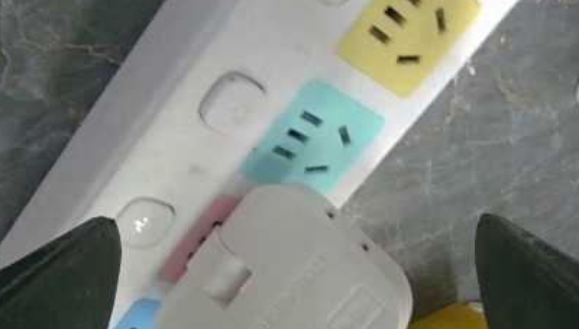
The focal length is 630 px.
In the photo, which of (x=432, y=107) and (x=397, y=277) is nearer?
(x=397, y=277)

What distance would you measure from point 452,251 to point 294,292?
15.9cm

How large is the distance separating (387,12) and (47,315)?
107mm

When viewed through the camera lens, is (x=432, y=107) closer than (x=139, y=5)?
No

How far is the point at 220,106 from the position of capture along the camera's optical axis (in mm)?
155

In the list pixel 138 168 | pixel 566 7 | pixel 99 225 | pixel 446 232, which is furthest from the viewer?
pixel 446 232

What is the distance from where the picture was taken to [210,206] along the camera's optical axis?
0.178 m

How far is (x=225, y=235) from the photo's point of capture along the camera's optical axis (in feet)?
0.579

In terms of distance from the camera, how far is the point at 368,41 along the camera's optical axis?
164 mm

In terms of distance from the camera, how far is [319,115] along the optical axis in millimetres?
173

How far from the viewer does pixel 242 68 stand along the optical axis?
154 millimetres

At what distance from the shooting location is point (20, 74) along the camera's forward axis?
163mm

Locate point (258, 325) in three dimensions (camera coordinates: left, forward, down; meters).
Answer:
(0.008, 0.170, 0.043)

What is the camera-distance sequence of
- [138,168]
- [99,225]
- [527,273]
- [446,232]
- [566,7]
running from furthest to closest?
1. [446,232]
2. [566,7]
3. [138,168]
4. [99,225]
5. [527,273]

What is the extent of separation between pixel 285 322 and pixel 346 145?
0.053 metres

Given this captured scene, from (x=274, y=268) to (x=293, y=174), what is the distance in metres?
0.029

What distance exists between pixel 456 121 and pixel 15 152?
160 millimetres

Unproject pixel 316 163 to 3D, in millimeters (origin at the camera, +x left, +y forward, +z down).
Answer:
(-8, 183, 0)

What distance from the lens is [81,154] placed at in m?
0.168

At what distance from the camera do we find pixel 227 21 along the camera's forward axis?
14.4 centimetres

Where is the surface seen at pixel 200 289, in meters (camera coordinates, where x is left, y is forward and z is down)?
(0.025, 0.180, 0.035)

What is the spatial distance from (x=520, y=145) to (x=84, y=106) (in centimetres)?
18.8
